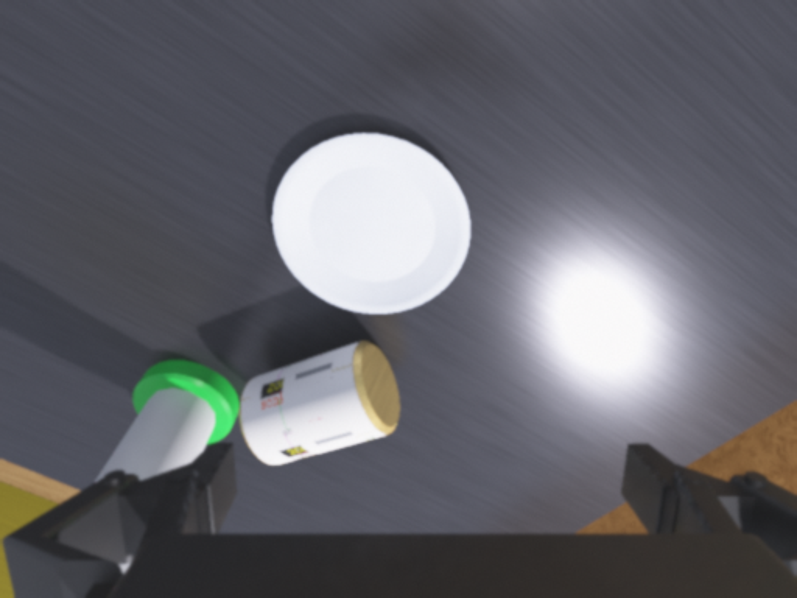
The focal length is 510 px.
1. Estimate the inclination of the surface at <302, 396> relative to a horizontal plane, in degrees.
54
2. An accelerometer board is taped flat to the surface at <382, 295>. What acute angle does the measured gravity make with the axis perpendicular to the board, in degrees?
23
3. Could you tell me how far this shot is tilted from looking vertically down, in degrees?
34
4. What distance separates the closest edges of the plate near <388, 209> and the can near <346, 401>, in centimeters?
2.4
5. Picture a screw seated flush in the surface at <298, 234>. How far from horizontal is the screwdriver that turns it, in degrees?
67
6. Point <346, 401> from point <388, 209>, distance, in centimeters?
13.9
